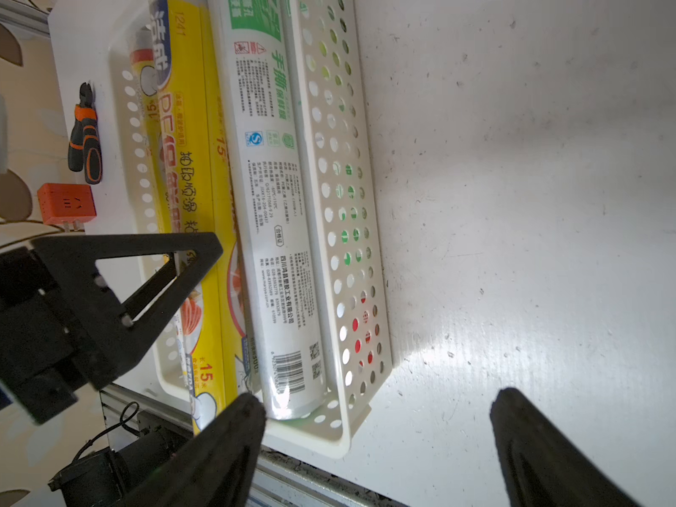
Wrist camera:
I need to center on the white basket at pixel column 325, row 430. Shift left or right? left
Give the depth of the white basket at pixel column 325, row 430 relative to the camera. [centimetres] 19.5
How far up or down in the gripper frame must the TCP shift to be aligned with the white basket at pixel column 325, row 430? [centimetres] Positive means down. 10.2
